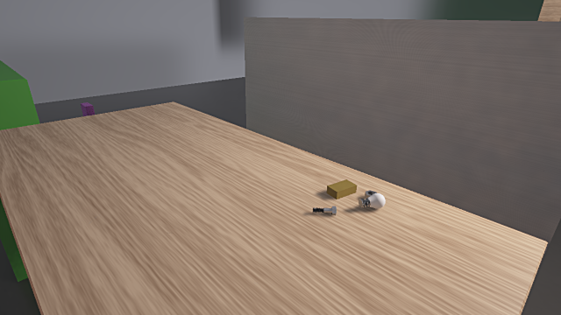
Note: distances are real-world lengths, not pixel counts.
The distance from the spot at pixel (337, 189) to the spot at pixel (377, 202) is 70 mm.
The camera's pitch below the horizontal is 23°.
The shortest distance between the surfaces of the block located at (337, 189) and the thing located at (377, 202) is 37 mm.
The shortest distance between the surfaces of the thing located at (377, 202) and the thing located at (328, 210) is 40 mm.
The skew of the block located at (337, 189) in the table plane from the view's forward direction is 56°.
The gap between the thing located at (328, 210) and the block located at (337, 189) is 37 mm.
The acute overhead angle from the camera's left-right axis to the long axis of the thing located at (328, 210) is 2°.
